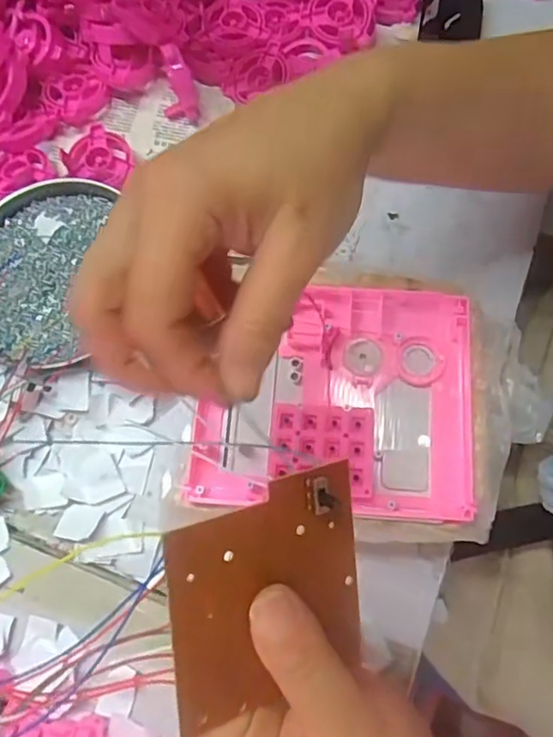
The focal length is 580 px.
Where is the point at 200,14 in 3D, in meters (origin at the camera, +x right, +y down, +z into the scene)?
(-0.059, -0.274, 0.424)

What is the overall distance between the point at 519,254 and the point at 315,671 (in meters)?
0.308

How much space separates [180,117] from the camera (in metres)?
0.441

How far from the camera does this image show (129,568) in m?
0.376

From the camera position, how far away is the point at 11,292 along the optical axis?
0.415 m

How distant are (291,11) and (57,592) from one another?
44.8 centimetres

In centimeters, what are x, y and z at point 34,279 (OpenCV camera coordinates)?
(-17.0, -6.5, 41.6)

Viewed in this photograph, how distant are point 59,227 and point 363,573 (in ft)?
1.025

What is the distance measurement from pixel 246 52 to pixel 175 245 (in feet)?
1.056

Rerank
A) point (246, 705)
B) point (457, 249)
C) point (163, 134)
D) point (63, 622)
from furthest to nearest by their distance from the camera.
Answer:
point (163, 134) > point (457, 249) > point (63, 622) > point (246, 705)

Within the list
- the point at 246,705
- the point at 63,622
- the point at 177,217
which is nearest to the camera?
the point at 177,217

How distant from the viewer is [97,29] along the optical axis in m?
0.424

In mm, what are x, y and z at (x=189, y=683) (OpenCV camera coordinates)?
(-27, 99, 200)

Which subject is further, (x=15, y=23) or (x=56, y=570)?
(x=15, y=23)

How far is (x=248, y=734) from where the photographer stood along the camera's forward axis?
0.684 ft

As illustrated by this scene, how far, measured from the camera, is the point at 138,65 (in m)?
0.432

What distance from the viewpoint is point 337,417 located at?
0.349 metres

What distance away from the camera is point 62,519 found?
382mm

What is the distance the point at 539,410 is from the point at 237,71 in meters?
0.331

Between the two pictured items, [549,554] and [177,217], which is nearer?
[177,217]

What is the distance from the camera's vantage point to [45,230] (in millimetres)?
418

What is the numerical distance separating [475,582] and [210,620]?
274 mm

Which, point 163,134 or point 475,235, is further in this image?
point 163,134
